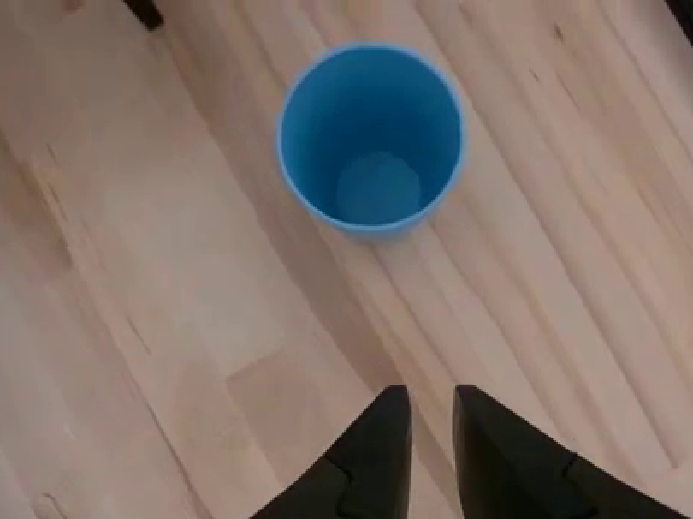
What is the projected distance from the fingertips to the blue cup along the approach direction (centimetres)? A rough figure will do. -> 22 centimetres
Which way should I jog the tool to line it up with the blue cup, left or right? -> left
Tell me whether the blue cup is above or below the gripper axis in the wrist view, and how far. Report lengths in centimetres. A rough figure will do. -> up by 4 centimetres
